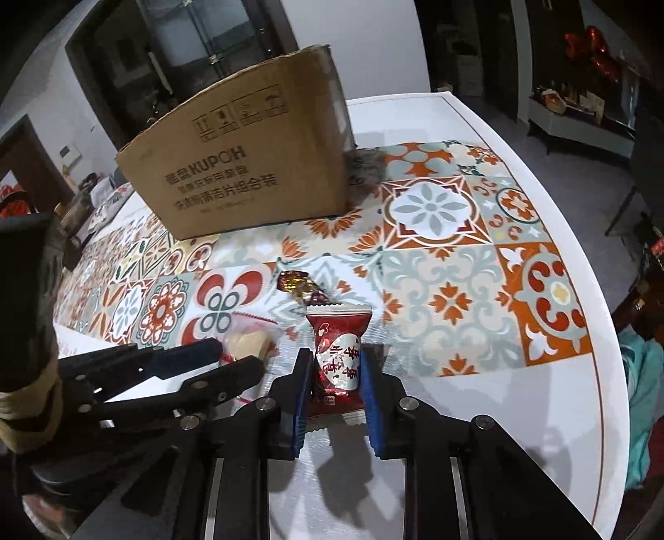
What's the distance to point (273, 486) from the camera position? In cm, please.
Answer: 11.6 centimeters.
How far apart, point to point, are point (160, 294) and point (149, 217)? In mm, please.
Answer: 280 millimeters.
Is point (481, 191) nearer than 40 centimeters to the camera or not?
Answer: Yes.
